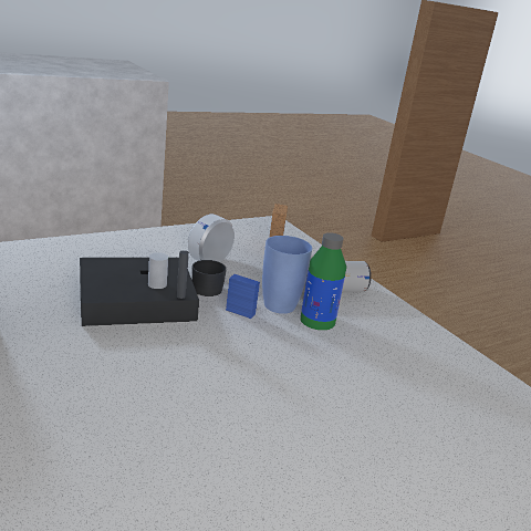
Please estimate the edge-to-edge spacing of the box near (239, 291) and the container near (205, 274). Around 3.5 cm
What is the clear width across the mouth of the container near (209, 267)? Around 5.0 cm
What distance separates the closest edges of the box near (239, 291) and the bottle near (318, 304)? Around 6.8 cm
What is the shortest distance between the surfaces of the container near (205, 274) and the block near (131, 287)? Around 0.6 cm
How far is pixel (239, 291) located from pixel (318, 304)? Around 11.7 cm
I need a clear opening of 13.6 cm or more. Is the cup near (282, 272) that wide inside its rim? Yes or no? No
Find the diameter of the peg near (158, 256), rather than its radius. Around 2.7 cm
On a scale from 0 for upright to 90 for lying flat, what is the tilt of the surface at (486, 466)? Around 90°
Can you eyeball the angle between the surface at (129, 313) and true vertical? Around 0°
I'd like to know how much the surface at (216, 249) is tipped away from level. Around 90°
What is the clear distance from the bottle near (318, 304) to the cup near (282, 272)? Around 0.5 cm
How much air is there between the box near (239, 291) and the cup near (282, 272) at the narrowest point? Around 1.9 cm
